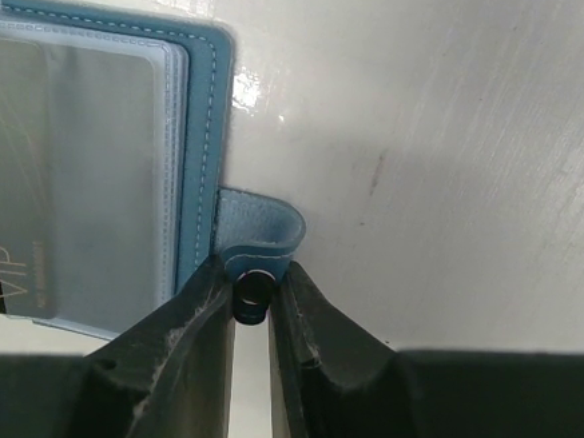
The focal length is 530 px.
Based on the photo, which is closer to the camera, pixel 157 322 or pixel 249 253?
pixel 157 322

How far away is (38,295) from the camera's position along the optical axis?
15.6 centimetres

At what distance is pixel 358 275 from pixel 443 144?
45 mm

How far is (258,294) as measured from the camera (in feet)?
0.408

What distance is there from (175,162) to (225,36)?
0.034 m

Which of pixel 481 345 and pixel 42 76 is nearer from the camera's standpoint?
pixel 42 76

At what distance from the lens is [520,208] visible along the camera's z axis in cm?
14.3

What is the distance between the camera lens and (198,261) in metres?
0.149

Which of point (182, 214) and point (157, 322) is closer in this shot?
point (157, 322)

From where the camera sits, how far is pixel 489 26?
12.1cm

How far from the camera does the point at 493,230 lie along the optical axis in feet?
0.480

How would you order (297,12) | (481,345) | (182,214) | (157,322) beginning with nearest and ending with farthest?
1. (157,322)
2. (297,12)
3. (182,214)
4. (481,345)

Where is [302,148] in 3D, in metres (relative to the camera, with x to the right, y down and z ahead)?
(0.003, -0.018, 0.138)

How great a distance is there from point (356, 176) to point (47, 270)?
94 mm

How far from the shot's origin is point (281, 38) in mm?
124

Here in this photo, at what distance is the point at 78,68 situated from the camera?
0.121 metres

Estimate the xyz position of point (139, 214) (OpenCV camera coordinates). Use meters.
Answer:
(-0.042, -0.001, 0.141)

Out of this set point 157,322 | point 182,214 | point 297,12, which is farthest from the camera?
point 182,214

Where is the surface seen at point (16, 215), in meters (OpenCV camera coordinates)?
(-0.078, -0.001, 0.142)

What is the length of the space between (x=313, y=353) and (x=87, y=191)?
0.287 feet

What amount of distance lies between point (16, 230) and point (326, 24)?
0.102 m

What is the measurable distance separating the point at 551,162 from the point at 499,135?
1.6 centimetres

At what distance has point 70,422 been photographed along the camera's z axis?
0.030 metres
